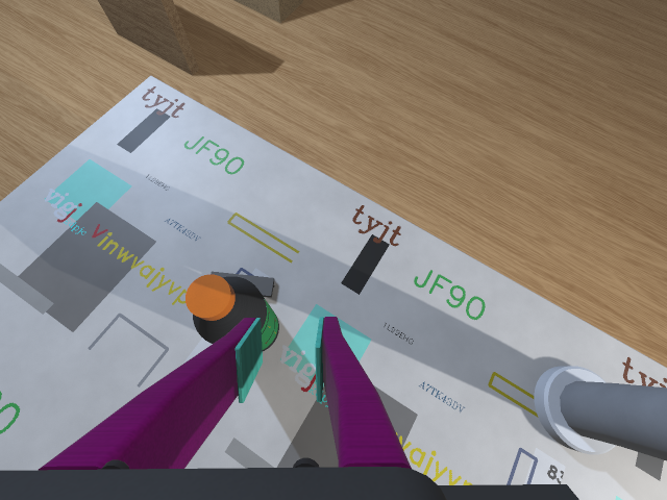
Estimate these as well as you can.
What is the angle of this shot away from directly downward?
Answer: 21 degrees
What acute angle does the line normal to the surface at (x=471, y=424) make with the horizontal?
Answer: 90 degrees
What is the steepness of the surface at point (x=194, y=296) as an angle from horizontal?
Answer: 0 degrees
